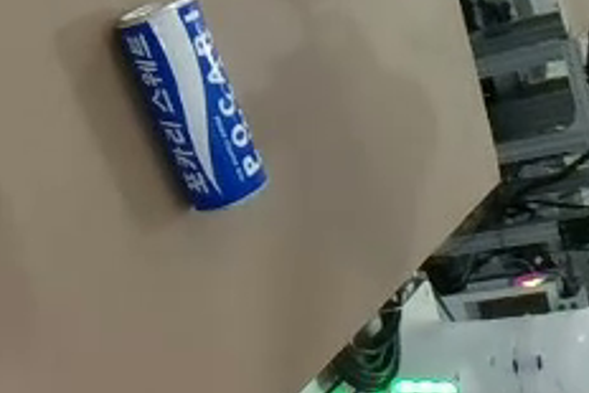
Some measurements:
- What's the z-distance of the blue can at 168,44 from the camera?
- The camera is 53.7 centimeters from the blue can at 168,44.
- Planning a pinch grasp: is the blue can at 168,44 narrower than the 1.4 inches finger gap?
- No
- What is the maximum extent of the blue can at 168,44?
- 13.3 centimeters.
